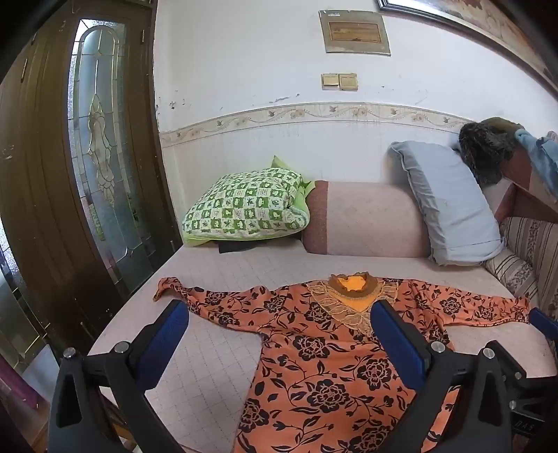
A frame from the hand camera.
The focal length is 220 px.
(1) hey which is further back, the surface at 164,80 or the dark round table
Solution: No dark round table in view, so I can't say.
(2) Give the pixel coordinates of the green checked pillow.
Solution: 244,206
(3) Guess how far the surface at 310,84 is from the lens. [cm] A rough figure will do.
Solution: 81 cm
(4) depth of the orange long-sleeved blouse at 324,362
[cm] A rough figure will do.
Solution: 35 cm
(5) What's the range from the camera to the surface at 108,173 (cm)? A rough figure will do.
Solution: 76 cm
